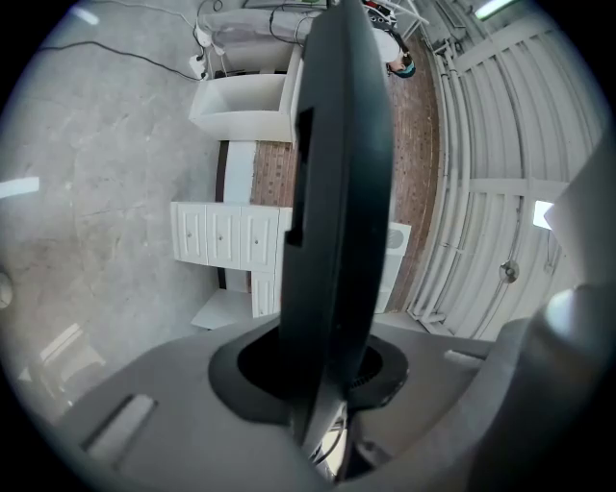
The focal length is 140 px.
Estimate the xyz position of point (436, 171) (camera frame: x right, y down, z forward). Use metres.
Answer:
(1.643, -0.906, 1.392)

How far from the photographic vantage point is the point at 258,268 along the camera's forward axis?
84.9cm

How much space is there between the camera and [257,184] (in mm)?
1321

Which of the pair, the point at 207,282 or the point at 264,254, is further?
the point at 207,282

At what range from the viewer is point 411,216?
60.24 inches

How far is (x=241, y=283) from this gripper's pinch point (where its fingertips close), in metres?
1.683

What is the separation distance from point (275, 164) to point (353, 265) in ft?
4.923

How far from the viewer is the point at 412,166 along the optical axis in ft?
4.491

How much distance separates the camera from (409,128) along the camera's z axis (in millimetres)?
1239

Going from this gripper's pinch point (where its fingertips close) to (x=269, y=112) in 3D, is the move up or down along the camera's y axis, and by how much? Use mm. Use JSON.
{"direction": "up", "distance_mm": 847}

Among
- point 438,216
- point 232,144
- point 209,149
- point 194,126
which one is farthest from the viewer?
point 438,216

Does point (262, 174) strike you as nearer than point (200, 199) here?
No

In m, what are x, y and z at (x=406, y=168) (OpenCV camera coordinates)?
(1.125, -0.843, 1.373)

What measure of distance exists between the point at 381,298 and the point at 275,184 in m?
1.670

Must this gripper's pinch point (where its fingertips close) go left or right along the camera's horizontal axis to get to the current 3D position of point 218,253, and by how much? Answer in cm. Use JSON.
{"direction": "left", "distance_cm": 56.0}

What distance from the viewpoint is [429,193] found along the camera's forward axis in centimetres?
146.6

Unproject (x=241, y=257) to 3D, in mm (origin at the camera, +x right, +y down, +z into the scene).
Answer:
(-406, 92, 826)

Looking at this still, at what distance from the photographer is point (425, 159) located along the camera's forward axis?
1349mm

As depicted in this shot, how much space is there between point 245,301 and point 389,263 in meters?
1.592

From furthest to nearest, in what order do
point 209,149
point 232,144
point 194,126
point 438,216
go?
point 438,216 → point 232,144 → point 209,149 → point 194,126

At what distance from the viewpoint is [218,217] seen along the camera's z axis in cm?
76.0

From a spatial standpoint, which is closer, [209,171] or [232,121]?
[232,121]

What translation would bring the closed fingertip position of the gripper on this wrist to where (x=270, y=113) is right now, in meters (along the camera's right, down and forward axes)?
(-0.240, -0.848, 0.598)

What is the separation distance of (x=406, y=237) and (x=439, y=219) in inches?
28.12

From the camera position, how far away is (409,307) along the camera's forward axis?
173.2cm

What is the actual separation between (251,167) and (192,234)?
859 mm

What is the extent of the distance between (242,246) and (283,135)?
3.132 feet
